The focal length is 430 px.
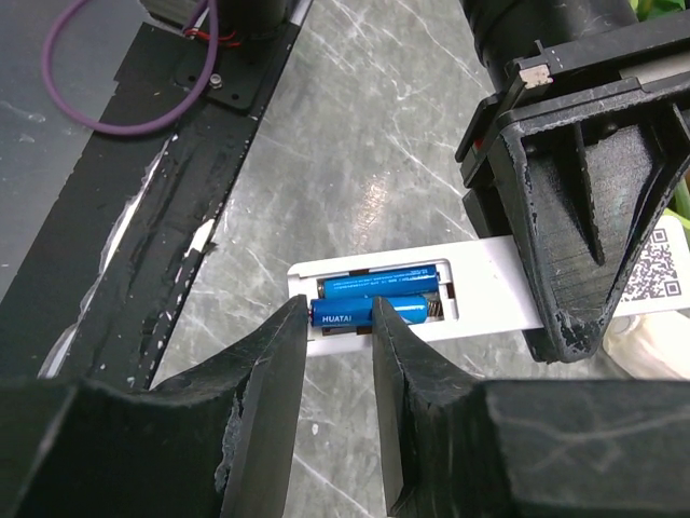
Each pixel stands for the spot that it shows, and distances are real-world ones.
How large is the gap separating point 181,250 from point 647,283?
32.0 centimetres

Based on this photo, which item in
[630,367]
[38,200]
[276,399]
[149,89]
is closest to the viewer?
[276,399]

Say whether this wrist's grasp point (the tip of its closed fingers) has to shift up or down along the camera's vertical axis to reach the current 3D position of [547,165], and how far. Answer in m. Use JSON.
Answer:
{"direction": "up", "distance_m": 0.051}

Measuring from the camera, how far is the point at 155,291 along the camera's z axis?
0.34m

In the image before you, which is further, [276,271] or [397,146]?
[397,146]

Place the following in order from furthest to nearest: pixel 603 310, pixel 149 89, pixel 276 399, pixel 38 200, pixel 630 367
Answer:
pixel 630 367, pixel 149 89, pixel 38 200, pixel 603 310, pixel 276 399

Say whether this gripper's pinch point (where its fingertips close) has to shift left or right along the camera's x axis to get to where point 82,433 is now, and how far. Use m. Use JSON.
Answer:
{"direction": "left", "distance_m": 0.017}

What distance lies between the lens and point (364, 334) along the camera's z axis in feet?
0.51

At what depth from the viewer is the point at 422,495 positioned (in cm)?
6.2

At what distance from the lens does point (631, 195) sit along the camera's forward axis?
149 millimetres

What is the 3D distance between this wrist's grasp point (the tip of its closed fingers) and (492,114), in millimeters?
93

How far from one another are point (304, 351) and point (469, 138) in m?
0.11

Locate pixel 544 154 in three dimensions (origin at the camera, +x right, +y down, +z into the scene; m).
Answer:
(0.069, -0.037, 0.151)

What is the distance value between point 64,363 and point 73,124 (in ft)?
0.63

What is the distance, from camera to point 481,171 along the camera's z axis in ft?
0.57

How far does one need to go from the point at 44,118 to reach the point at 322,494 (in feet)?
1.25

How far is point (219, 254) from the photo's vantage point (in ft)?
1.18

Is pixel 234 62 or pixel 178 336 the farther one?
pixel 234 62

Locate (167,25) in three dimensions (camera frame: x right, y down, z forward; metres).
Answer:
(-0.171, -0.213, 0.387)

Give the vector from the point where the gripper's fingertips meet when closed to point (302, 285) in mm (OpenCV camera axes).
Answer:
(-14, -8, 12)

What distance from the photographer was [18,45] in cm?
35.1

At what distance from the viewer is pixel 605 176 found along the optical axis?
14.9 cm

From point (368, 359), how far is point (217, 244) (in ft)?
0.54

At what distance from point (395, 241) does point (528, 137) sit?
26.5 centimetres

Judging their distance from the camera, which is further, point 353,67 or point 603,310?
point 353,67

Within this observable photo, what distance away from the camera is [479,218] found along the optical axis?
190 millimetres

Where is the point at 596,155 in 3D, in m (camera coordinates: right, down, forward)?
(0.087, -0.036, 0.151)
